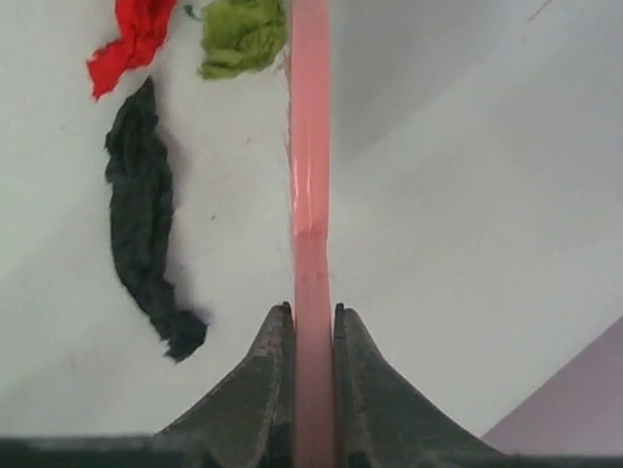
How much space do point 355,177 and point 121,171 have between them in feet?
0.40

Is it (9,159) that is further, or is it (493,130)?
(493,130)

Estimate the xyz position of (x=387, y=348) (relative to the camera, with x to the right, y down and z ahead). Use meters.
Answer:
(0.049, 0.074, 0.394)

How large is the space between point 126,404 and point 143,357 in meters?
0.03

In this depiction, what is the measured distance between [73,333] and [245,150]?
0.13 m

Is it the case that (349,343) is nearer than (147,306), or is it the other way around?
(349,343)

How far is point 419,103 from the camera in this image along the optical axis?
0.32 metres

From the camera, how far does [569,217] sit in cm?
39.1

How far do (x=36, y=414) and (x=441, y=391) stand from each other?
259 millimetres

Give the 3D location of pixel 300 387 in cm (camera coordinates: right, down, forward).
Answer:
(-0.2, 2.4, 9.8)

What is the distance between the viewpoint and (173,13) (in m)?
0.27

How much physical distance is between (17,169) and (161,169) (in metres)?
0.06

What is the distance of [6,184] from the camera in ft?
0.91

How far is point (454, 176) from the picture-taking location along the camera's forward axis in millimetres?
349

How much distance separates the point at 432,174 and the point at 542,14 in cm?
10.0

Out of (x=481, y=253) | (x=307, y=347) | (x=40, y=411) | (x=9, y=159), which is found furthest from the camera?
(x=481, y=253)

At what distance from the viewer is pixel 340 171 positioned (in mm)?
325

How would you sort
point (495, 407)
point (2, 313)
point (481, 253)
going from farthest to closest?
point (495, 407)
point (481, 253)
point (2, 313)

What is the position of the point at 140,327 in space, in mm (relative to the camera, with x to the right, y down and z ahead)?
(-92, 50, 330)

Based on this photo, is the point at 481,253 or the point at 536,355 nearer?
the point at 481,253

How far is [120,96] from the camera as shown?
0.27m

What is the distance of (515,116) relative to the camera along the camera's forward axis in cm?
34.3

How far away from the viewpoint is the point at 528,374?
451mm
